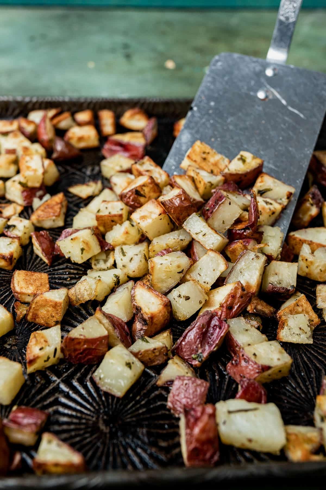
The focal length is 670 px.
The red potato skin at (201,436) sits 247 millimetres from the camera.
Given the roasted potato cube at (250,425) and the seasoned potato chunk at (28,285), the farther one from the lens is the seasoned potato chunk.
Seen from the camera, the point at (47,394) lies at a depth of 274 millimetres.
